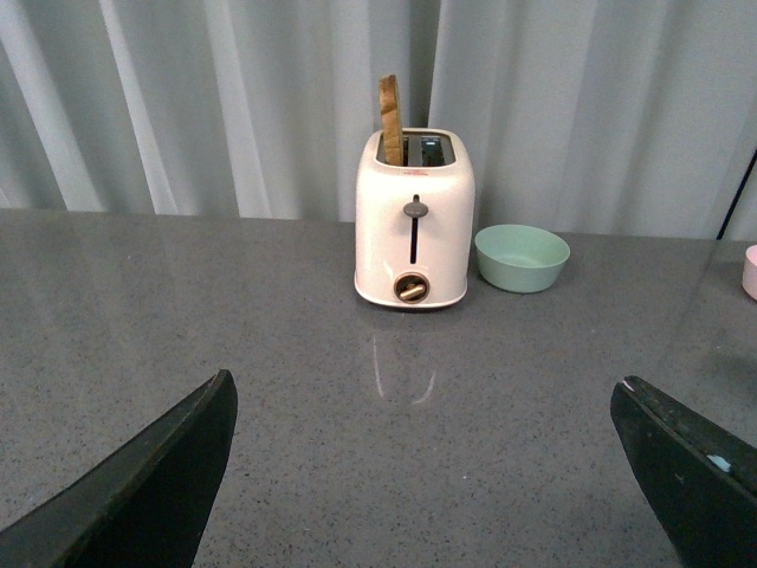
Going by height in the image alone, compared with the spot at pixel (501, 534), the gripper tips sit higher.
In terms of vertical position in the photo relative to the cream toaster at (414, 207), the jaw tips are further down.
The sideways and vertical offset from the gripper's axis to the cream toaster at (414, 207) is 1.0in right and 3.5in down.
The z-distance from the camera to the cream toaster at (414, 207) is 17.9in.
